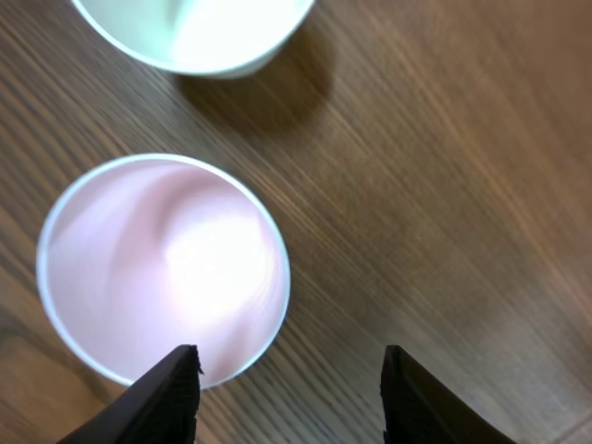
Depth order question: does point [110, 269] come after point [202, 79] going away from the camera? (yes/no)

no

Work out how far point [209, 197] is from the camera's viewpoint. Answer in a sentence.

I'd say 200 millimetres.

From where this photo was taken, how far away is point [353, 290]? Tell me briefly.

About 217 millimetres.

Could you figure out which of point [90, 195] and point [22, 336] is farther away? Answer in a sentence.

Point [22, 336] is farther.

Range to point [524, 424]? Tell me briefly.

Maybe 240 millimetres.

